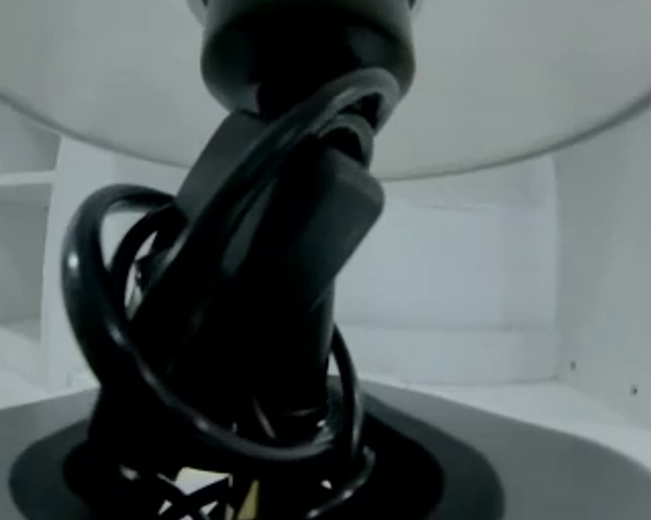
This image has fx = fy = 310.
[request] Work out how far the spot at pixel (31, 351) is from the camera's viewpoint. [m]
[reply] 0.299 m
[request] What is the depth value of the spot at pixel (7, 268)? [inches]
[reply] 15.6 in
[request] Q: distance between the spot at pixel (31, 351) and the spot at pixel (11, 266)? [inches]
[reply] 10.3 in
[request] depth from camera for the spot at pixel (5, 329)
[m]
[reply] 0.336 m
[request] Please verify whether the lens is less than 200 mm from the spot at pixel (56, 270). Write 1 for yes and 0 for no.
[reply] 0
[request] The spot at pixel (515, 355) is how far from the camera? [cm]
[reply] 41.1 cm
